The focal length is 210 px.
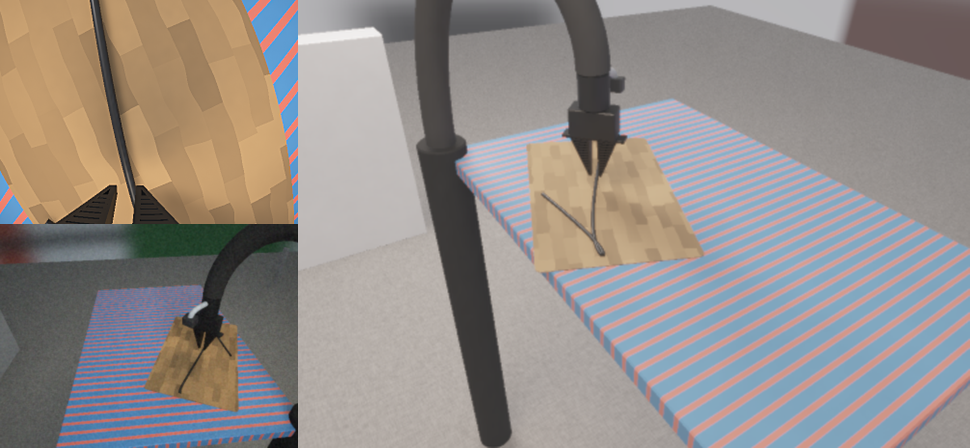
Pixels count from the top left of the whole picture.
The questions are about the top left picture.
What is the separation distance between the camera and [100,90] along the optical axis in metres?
0.14

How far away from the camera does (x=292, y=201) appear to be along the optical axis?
0.16m

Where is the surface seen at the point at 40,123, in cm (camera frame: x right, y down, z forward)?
(-8.2, 0.9, 14.6)

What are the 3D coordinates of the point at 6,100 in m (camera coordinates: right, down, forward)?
(-0.115, -0.009, 0.143)

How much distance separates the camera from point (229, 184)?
158mm

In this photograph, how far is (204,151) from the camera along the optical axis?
0.15 m

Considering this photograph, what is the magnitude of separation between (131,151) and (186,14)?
0.10m

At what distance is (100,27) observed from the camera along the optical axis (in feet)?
0.43

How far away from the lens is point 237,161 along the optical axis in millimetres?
154

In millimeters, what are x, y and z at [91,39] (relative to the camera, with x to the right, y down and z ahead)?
(-40, -51, 137)

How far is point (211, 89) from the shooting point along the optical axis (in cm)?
14.5

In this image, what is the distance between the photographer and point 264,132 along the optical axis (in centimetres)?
15.1

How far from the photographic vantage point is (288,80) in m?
0.15

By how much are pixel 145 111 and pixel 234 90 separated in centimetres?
6.7
